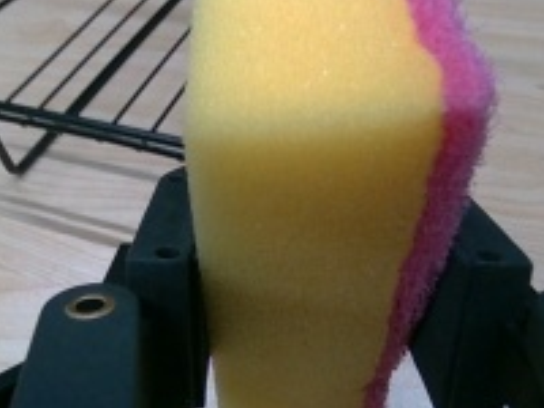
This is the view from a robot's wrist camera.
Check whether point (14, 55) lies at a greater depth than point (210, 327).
Yes.
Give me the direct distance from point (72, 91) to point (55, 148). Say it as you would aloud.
Four centimetres.
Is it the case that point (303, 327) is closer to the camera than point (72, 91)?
Yes.
